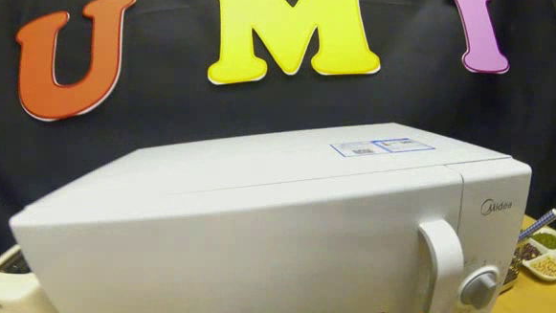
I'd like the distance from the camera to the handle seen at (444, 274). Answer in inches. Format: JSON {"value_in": 6.2}
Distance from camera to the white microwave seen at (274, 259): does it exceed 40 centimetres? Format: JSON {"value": false}
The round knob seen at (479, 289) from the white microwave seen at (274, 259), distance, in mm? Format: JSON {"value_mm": 174}
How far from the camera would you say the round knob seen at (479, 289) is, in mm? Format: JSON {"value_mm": 186}
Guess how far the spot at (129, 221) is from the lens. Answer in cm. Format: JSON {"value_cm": 16.5}
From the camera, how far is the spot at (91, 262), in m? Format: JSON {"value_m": 0.170}
